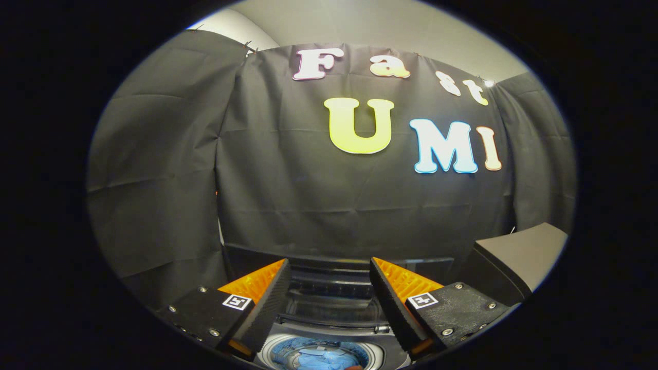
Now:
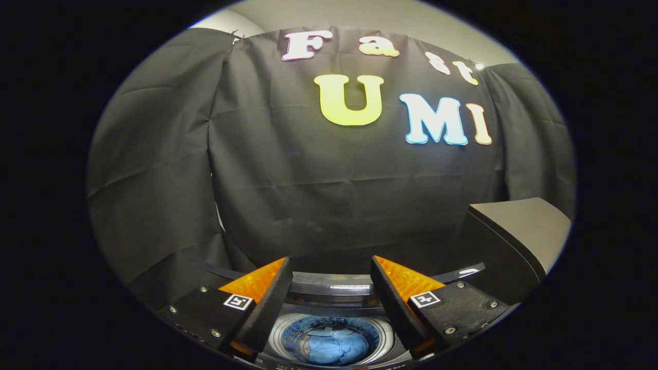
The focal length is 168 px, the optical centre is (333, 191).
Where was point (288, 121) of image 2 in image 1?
[297, 145]
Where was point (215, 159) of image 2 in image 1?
[221, 178]
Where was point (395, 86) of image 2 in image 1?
[405, 110]
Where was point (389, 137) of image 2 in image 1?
[398, 166]
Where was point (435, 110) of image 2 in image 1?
[445, 136]
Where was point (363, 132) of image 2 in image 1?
[371, 160]
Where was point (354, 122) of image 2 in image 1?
[363, 150]
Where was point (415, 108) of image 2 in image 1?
[425, 134]
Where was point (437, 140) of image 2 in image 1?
[446, 168]
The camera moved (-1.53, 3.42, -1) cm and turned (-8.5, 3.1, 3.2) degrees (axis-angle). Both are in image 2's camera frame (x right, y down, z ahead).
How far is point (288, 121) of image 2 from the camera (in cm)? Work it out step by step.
In image 1: (297, 145)
Lens distortion: too large to triangulate
Depth ≈ 65.2 cm
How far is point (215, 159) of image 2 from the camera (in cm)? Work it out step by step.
In image 1: (221, 178)
Lens distortion: too large to triangulate
Depth ≈ 56.2 cm
